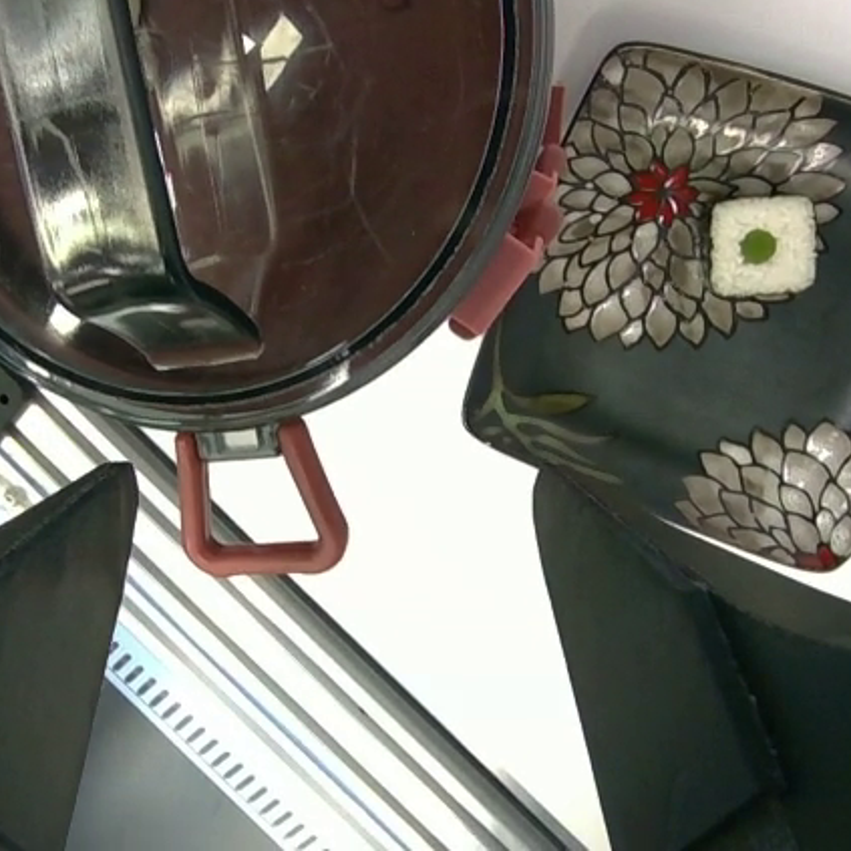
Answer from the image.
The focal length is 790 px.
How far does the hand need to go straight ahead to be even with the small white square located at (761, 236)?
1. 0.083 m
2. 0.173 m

2

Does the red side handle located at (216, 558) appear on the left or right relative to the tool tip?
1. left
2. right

1

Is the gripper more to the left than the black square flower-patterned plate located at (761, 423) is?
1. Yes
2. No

1

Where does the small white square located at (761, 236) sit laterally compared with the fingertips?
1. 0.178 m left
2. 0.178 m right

2

